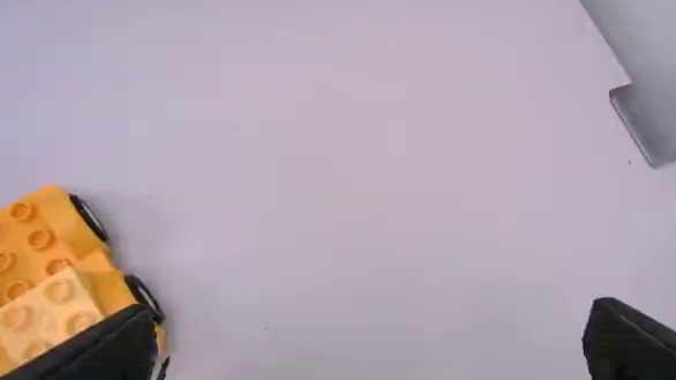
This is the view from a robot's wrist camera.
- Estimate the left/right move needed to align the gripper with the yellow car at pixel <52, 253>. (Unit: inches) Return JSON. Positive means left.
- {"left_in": 5.6}
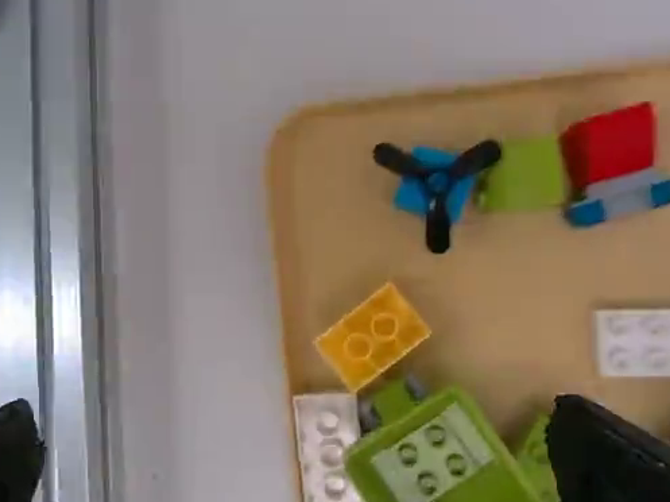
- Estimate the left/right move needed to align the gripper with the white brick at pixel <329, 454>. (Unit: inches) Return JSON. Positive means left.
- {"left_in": -0.7}
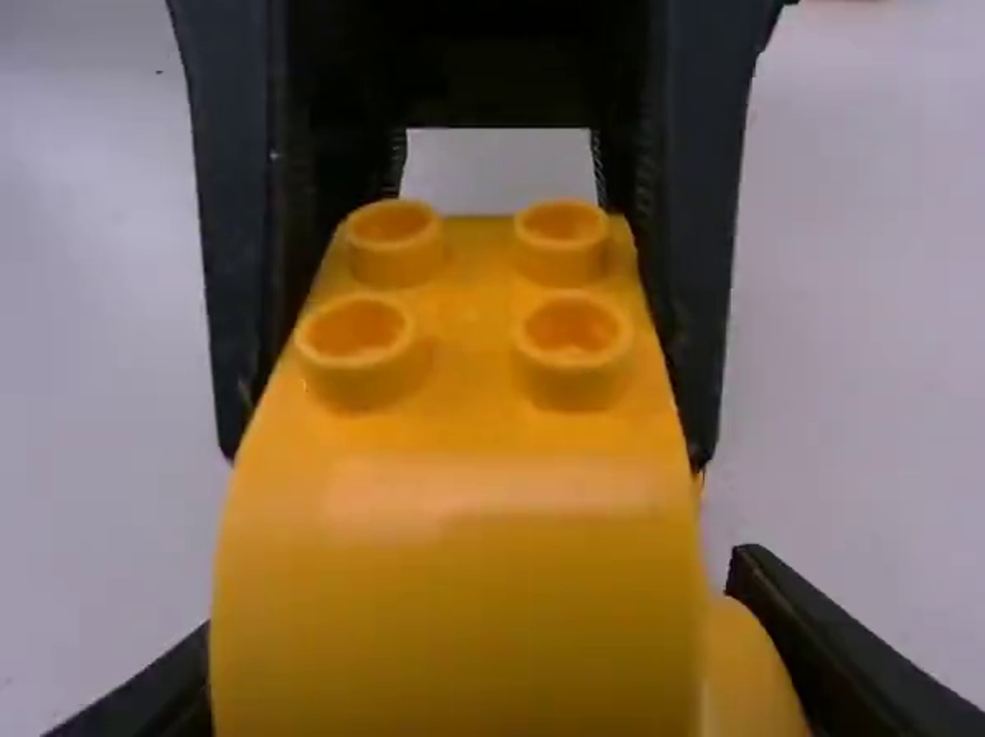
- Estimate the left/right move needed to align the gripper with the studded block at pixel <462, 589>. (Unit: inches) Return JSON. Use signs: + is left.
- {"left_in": 0.2}
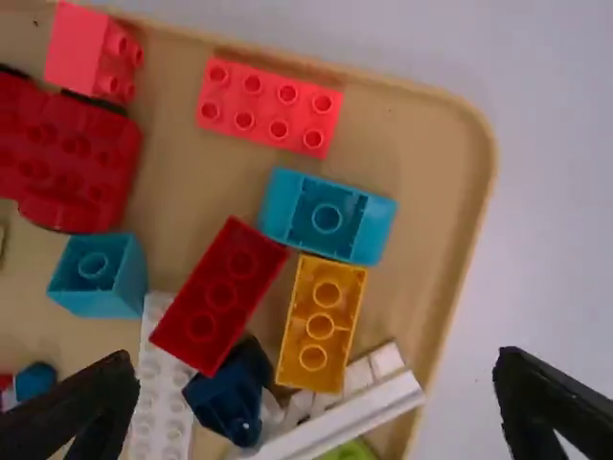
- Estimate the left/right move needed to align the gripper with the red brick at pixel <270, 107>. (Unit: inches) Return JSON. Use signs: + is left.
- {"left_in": 0.8}
